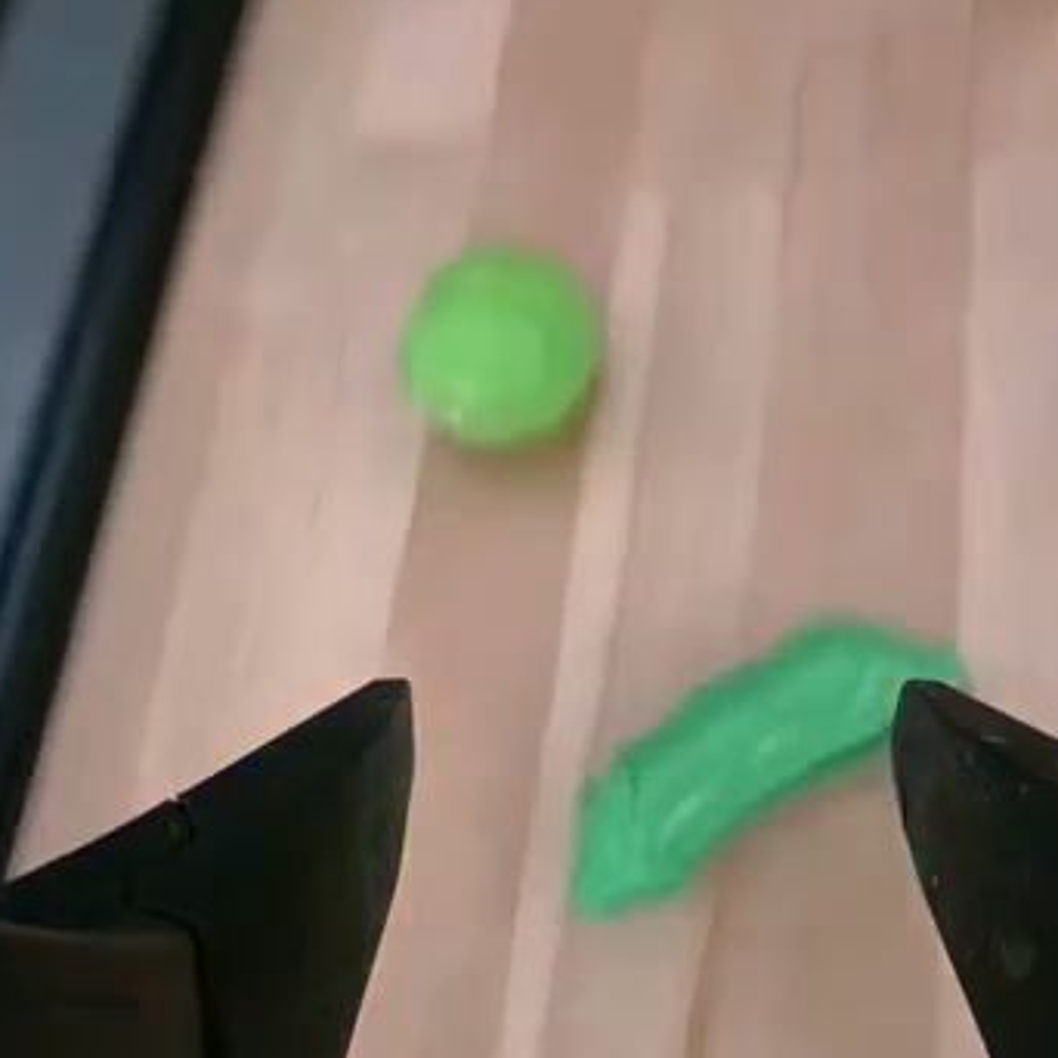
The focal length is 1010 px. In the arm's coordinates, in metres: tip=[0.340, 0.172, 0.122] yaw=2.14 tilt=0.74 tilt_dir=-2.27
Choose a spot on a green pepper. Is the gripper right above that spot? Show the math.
Green pepper: pixel (784, 722)
Spot straight below the gripper: (760, 817)
Offset right in the picture ~ 0.006 m
Offset up in the picture ~ 0.019 m
Picture right, in the arm's axes = (cos(yaw), sin(yaw)) = (cos(2.14), sin(2.14)) = (-0.539, 0.842)
Picture up, in the arm's axes = (-sin(yaw), cos(yaw)) = (-0.842, -0.539)
Move = offset right * picture right + offset up * picture up = 0.006 * (-0.539, 0.842) + 0.019 * (-0.842, -0.539) = (-0.019, -0.005) m
New position = tip + move = (0.340, 0.172) + (-0.019, -0.005) = (0.321, 0.167) m
Distance to move = sqrt((-0.019)**2 + (-0.005)**2) = 0.01965 m
Lined up (within 0.02 m)? 0.01965 < 0.02, so yes
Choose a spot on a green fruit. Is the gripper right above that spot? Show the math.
Green fruit: pixel (502, 338)
Spot straight below the gripper: (760, 817)
Offset right in the picture ~ -0.052 m
Offset up in the picture ~ 0.112 m
Picture right, in the arm's axes = (cos(yaw), sin(yaw)) = (cos(2.14), sin(2.14)) = (-0.539, 0.842)
Picture up, in the arm's axes = (-sin(yaw), cos(yaw)) = (-0.842, -0.539)
Move = offset right * picture right + offset up * picture up = -0.052 * (-0.539, 0.842) + 0.112 * (-0.842, -0.539) = (-0.066, -0.104) m
New position = tip + move = (0.340, 0.172) + (-0.066, -0.104) = (0.274, 0.068) m
Distance to move = sqrt((-0.066)**2 + (-0.104)**2) = 0.123 m
Lined up (within 0.02 m)? 0.123 >= 0.02, so no
